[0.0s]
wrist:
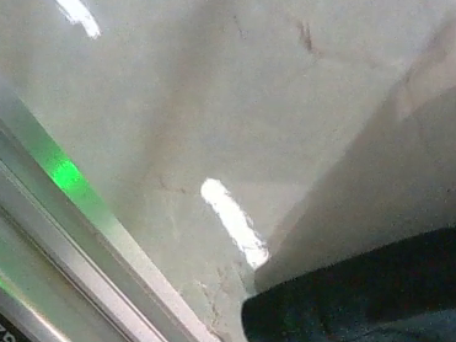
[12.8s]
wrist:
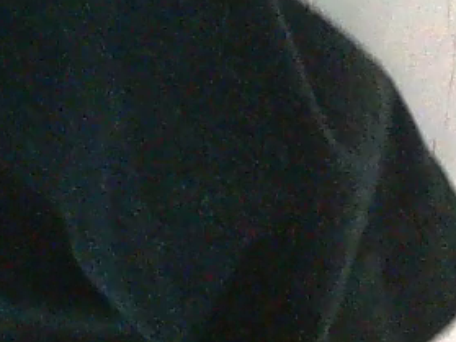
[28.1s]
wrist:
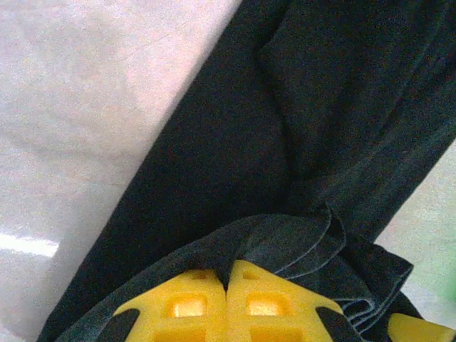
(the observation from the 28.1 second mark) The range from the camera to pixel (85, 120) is 5 in.
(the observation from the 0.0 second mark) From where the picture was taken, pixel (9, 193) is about 5 in away.
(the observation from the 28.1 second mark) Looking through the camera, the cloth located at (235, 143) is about 6 in away.
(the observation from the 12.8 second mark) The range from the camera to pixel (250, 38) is 4 in.
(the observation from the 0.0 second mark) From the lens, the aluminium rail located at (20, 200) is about 5 in away.
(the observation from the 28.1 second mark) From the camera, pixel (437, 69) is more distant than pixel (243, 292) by 6 in.
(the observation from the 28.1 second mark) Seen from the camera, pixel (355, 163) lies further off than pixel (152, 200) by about 2 in.
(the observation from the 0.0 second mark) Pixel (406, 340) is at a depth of 4 in.
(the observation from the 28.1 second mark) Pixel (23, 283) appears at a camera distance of 6 in.
